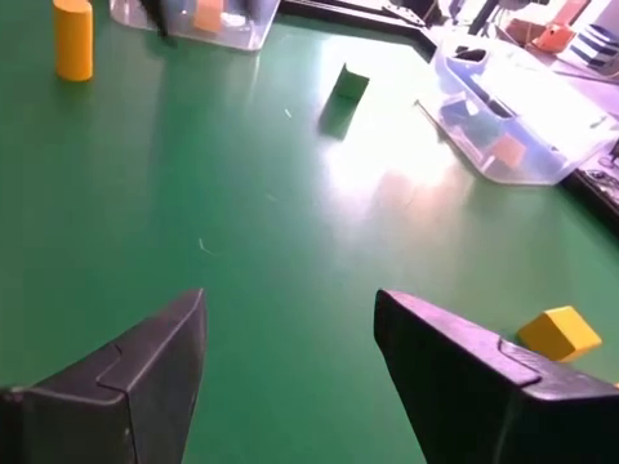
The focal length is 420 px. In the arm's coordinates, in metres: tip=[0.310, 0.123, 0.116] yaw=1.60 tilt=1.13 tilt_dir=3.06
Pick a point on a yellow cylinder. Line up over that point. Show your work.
Yellow cylinder: at (71, 56)
Spot straight below the gripper: (216, 455)
Offset right in the picture ≈ -0.154 m
Offset up in the picture ≈ 0.297 m
Picture right, in the arm's axes = (cos(yaw), sin(yaw)) = (cos(1.60), sin(1.60)) = (-0.029, 1.000)
Picture up, in the arm's axes = (-sin(yaw), cos(yaw)) = (-1.000, -0.029)
Move = offset right × picture right + offset up × picture up = -0.154 × (-0.029, 1.000) + 0.297 × (-1.000, -0.029) = (-0.293, -0.163) m
Target = tip + move = (0.310, 0.123) + (-0.293, -0.163) = (0.017, -0.040) m
Distance to move = √((-0.293)² + (-0.163)²) = 0.335 m
Lined up to begin with (within 0.02 m)? 0.335 ≥ 0.02, so no
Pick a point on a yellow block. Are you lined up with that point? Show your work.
Yellow block: at (557, 335)
Spot straight below the gripper: (216, 455)
Offset right in the picture ≈ 0.226 m
Offset up in the picture ≈ 0.085 m
Picture right, in the arm's axes = (cos(yaw), sin(yaw)) = (cos(1.60), sin(1.60)) = (-0.029, 1.000)
Picture up, in the arm's axes = (-sin(yaw), cos(yaw)) = (-1.000, -0.029)
Move = offset right × picture right + offset up × picture up = 0.226 × (-0.029, 1.000) + 0.085 × (-1.000, -0.029) = (-0.092, 0.224) m
Target = tip + move = (0.310, 0.123) + (-0.092, 0.224) = (0.218, 0.347) m
Distance to move = √((-0.092)² + 0.224²) = 0.242 m
Lined up (within 0.02 m)? 0.242 ≥ 0.02, so no
